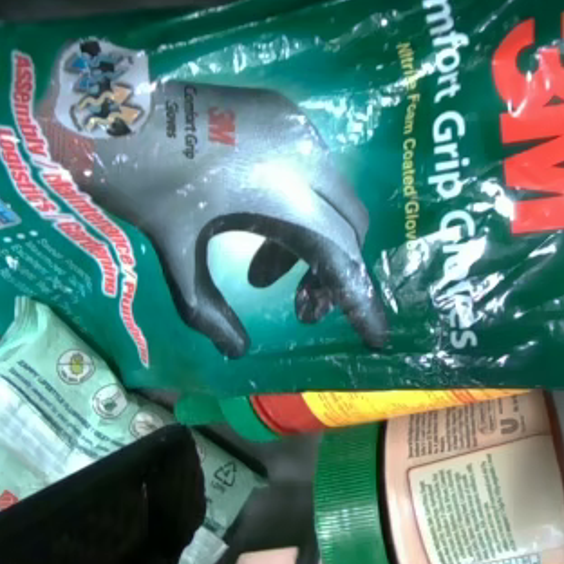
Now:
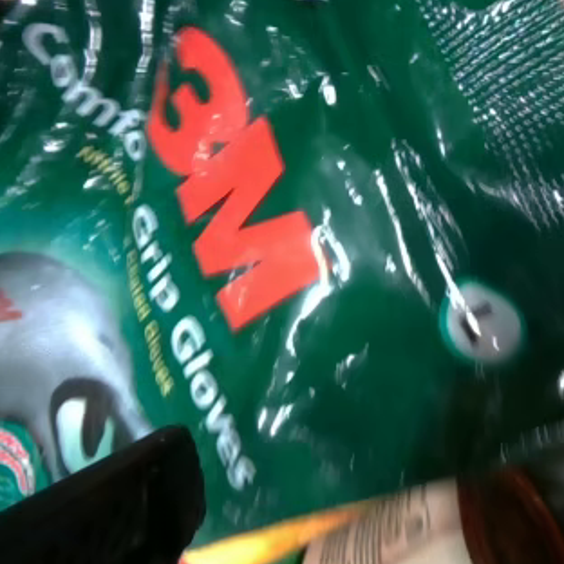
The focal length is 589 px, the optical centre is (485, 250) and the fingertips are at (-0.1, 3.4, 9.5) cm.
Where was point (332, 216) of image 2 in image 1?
out of view
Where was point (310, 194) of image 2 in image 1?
out of view
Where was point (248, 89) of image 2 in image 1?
out of view
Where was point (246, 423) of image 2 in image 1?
[483, 305]
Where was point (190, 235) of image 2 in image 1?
[501, 153]
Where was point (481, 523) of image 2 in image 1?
[556, 437]
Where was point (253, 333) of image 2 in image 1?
[524, 242]
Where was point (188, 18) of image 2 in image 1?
out of view
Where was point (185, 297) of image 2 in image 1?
[467, 194]
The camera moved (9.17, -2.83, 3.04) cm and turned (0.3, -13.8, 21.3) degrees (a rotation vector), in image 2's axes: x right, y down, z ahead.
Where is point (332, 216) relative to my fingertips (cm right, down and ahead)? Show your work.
Match in image 1: out of view, so can't triangulate
Depth by eye ~ 10.7 cm
Right of the camera = (x - centre x) * depth / focal length = (332 - 485) * 10.7 / 589 = -2.8 cm
Down from the camera = (y - centre y) * depth / focal length = (216 - 250) * 10.7 / 589 = -0.6 cm
From the fingertips = (right, down, depth) - fingertips = (-2.8, -0.6, 10.7) - (-0.1, 3.4, 9.5) = (-2.7, -4.0, 1.2) cm
Between the fingers? no
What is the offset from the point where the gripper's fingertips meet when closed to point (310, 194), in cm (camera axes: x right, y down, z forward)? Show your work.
Match in image 1: out of view, so can't triangulate
Depth by eye ~ 10.8 cm
Right of the camera = (x - centre x) * depth / focal length = (310 - 485) * 10.8 / 589 = -3.2 cm
Down from the camera = (y - centre y) * depth / focal length = (194 - 250) * 10.8 / 589 = -1.0 cm
From the fingertips = (right, down, depth) - fingertips = (-3.2, -1.0, 10.8) - (-0.1, 3.4, 9.5) = (-3.1, -4.4, 1.3) cm
Between the fingers? no
